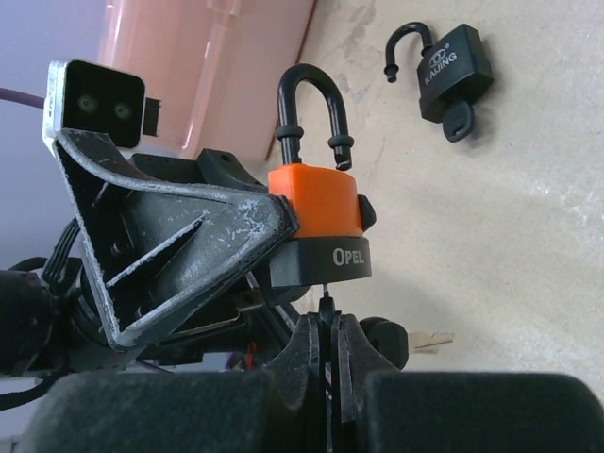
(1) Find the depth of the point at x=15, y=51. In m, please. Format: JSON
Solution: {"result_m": 0.588}
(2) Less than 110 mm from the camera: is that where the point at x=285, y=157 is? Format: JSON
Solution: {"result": false}
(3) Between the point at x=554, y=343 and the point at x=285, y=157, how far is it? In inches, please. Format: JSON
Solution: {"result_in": 7.7}
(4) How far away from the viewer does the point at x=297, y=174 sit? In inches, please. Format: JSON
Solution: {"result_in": 5.6}
